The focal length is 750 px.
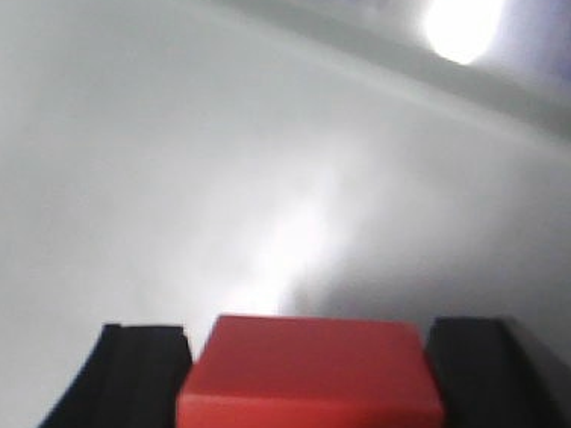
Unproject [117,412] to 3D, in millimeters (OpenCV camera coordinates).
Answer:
(-20, 23, 92)

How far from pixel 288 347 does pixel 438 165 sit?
0.373 ft

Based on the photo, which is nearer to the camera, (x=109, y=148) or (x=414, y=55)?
(x=414, y=55)

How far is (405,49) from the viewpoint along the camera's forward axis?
0.671 ft

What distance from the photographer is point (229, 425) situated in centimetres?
9.3

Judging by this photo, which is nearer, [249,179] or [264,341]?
[264,341]

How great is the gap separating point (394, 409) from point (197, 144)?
5.65 inches

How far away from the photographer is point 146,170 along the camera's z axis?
0.227 meters

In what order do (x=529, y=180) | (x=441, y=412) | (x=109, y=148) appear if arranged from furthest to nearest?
1. (x=109, y=148)
2. (x=529, y=180)
3. (x=441, y=412)

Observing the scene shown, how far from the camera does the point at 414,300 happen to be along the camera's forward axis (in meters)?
0.211

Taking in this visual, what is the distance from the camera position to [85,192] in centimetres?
23.1

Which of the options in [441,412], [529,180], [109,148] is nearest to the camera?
[441,412]

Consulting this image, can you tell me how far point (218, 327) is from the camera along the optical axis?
0.374 ft

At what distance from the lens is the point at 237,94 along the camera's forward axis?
0.222 meters

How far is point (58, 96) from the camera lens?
9.26 inches

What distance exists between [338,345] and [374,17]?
0.430 feet

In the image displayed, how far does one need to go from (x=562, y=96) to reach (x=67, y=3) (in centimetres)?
15.1

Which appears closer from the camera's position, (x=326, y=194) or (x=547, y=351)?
(x=547, y=351)

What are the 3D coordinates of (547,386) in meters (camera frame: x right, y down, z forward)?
(0.031, 0.021, 0.091)

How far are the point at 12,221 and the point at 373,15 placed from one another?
0.126 metres

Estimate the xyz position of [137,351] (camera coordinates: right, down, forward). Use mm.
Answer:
(-20, 19, 104)

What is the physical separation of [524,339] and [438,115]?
11.5 cm

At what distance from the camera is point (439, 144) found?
0.684ft
